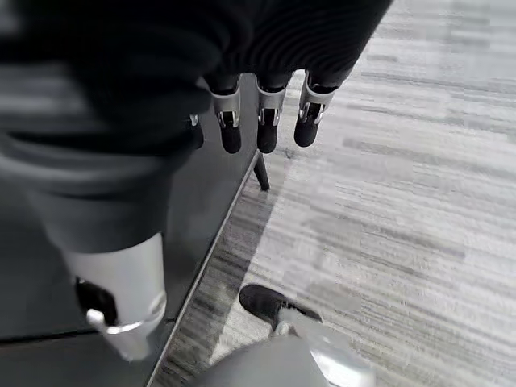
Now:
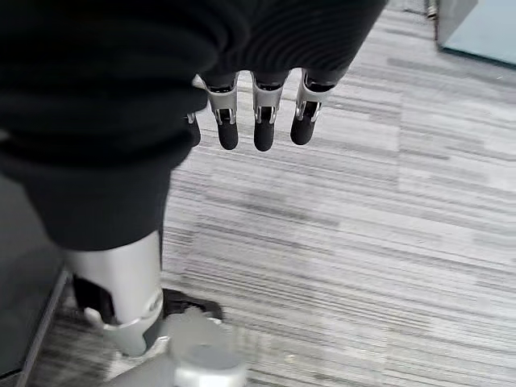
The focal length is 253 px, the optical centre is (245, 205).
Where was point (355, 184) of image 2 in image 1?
[487, 212]
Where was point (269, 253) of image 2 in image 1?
[375, 273]
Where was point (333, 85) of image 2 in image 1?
on the gripper
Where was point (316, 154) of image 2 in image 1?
[438, 175]
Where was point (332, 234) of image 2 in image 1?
[454, 264]
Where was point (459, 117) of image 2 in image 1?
out of view
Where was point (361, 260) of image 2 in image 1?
[491, 301]
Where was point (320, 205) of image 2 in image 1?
[440, 231]
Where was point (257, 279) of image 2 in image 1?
[359, 297]
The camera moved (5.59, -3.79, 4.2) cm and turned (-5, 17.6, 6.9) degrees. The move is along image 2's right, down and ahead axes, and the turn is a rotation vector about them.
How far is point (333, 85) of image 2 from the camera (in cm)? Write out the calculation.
Match in image 1: it moves with the camera, so can't triangulate
Estimated depth ≈ 11.5 cm
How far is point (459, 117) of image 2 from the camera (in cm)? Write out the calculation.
Match in image 1: out of view, so can't triangulate
Estimated depth ≈ 68.3 cm
